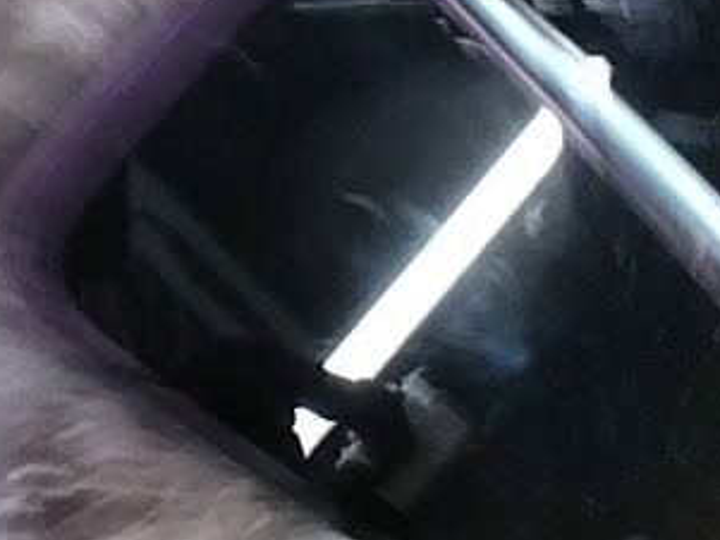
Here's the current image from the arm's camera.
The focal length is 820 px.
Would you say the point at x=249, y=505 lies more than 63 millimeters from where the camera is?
Yes
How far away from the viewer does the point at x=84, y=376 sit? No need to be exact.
Around 121 millimeters
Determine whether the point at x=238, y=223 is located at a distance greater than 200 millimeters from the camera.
No
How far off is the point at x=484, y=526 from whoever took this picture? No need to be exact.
Around 143 millimeters
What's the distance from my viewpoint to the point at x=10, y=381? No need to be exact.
Around 118 millimeters
